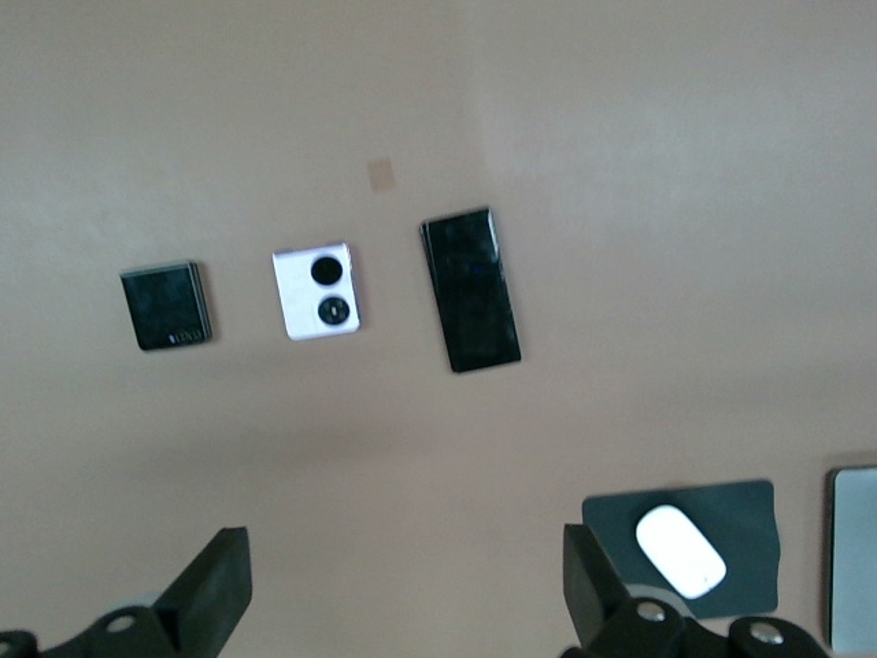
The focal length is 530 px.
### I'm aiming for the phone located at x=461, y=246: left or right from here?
right

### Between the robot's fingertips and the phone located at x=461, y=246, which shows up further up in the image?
the phone located at x=461, y=246

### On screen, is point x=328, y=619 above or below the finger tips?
below

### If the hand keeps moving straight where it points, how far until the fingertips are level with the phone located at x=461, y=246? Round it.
14 in

